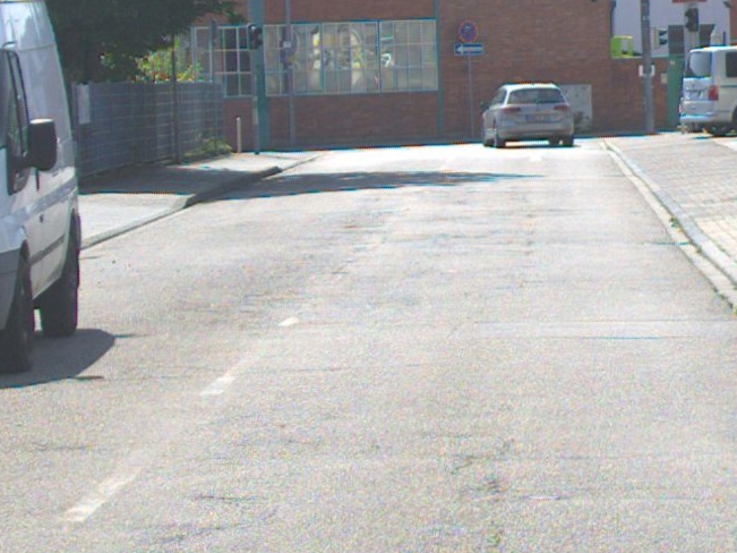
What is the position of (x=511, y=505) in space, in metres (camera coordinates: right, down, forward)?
(0.55, 0.87, 14.93)

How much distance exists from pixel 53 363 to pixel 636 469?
689cm

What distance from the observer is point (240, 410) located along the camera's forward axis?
762 inches

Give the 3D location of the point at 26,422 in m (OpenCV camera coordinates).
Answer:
(-1.68, 0.71, 19.20)

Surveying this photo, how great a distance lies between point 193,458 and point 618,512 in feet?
9.50

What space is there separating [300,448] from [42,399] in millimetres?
3753

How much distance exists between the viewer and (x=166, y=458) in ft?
55.7

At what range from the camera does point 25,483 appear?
1605 centimetres

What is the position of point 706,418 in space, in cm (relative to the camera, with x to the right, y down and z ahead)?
(163, 68, 1868)

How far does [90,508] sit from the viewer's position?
1496 cm

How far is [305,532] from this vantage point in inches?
550

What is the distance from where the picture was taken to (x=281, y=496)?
600 inches

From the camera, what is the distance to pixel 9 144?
74.8 feet

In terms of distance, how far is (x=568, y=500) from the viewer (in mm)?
15133

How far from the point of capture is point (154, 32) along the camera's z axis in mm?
67834
